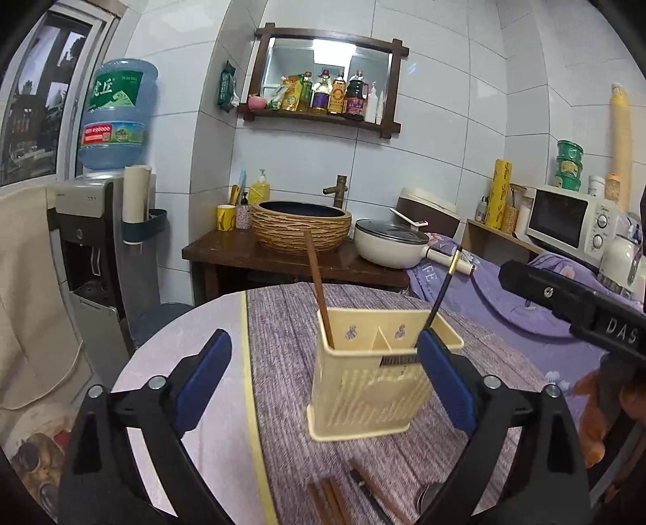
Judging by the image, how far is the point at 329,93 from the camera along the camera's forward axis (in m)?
0.94

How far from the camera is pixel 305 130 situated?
106.6 cm

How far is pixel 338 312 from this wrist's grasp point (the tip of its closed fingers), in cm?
12.5

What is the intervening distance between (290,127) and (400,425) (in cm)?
119.2

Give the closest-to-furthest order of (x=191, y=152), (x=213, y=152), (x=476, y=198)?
(x=191, y=152)
(x=213, y=152)
(x=476, y=198)

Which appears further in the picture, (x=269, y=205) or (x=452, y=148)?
(x=452, y=148)

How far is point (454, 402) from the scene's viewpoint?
7.1cm

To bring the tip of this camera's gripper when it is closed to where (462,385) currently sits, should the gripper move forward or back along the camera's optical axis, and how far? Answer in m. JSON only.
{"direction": "back", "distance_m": 0.062}

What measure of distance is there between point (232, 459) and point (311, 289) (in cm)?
44.6

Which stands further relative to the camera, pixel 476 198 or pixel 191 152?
pixel 476 198

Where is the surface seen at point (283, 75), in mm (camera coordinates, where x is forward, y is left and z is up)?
(973, 197, 921)

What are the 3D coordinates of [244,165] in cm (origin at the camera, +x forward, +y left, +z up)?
(111.2, 38.4, 46.6)

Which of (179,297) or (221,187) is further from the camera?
(221,187)

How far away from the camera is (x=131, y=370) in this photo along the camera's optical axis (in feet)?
0.86

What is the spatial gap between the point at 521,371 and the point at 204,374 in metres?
0.57

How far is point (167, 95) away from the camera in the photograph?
0.62 metres

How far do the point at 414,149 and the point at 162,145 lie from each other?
1127 mm

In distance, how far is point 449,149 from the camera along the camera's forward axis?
43.08 inches

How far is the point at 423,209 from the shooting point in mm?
956

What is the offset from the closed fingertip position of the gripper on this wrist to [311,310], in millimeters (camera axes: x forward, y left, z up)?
(395, 23, -71)

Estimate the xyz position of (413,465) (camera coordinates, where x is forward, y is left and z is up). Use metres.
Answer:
(0.207, -0.108, -0.245)

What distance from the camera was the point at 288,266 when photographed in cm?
78.5

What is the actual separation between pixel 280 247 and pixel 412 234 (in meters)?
0.46

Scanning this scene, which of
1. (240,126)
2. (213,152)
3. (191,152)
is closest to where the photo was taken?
(191,152)

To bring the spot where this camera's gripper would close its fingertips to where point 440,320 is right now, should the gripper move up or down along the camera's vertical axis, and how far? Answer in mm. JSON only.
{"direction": "down", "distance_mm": 33}

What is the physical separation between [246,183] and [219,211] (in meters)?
0.23

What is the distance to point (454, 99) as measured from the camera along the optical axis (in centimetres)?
99.3
